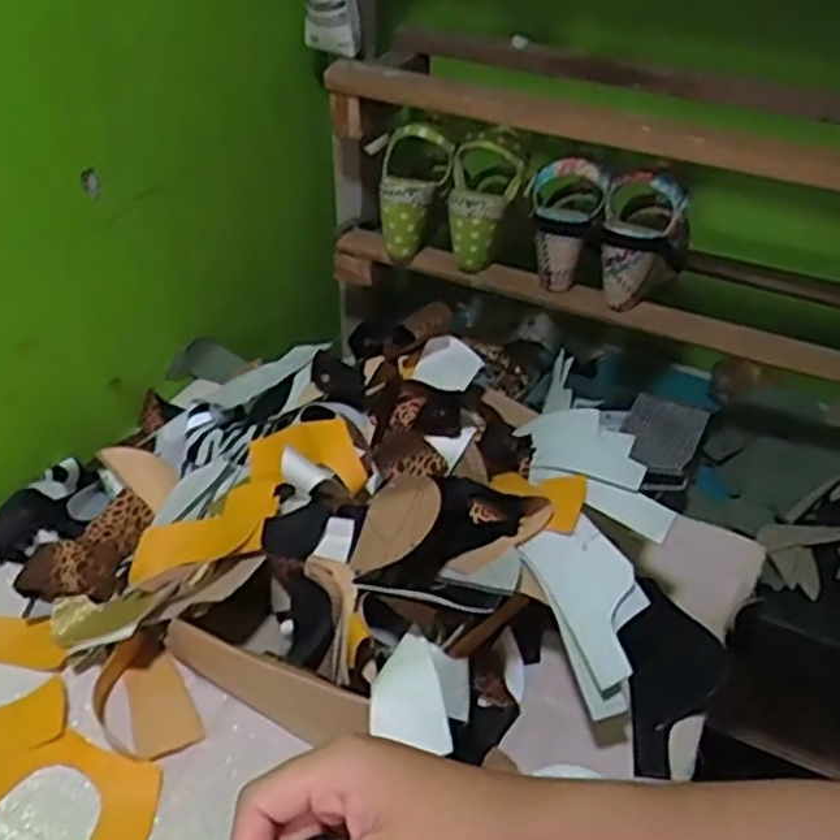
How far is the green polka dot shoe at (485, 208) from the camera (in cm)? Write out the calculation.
Edges: (496, 127), (472, 274)
Real size parallel to the image plane ≈ 16.1 cm
Size in pixels = √((496 - 472)² + (274 - 127)²) = 149 px
Focal length ≈ 840 px
Depth = focal length · real size / size in pixels = 840 · 16.1 / 149 = 90.8 cm
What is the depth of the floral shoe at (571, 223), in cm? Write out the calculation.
Edges: (592, 161), (541, 287)
Real size parallel to the image plane ≈ 14.9 cm
Size in pixels = √((592 - 541)² + (287 - 161)²) = 136 px
Depth = focal length · real size / size in pixels = 840 · 14.9 / 136 = 92.0 cm
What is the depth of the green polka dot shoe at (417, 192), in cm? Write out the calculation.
Edges: (435, 126), (388, 256)
Real size parallel to the image plane ≈ 15.3 cm
Size in pixels = √((435 - 388)² + (256 - 126)²) = 138 px
Depth = focal length · real size / size in pixels = 840 · 15.3 / 138 = 93.1 cm
